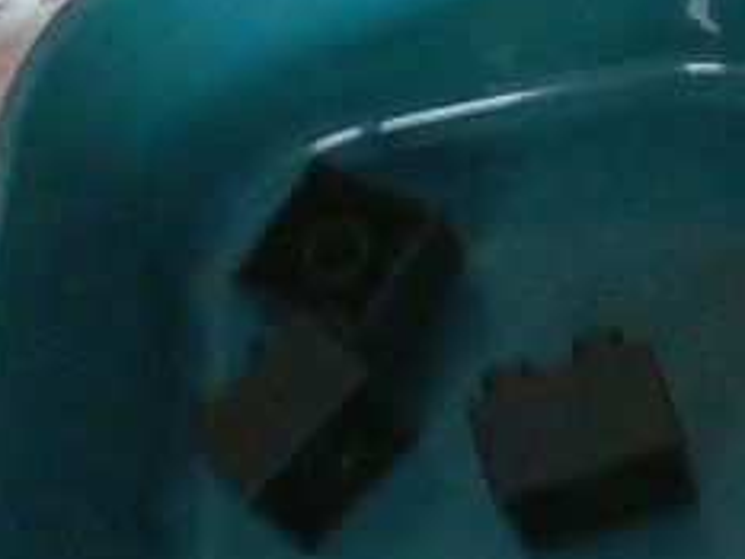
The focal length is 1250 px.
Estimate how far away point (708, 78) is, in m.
0.250
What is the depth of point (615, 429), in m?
0.197
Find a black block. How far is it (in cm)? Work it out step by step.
Location: (580, 439)
Opposite edges: (483, 471), (672, 410)
Apparent size = √((672 − 483)² + (471 − 410)²) = 199 px
True size ≈ 3.1 cm
Distance = focal length × true size ÷ apparent size = 1250 × 3.1 ÷ 199 = 19.5 cm
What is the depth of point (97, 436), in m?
0.226
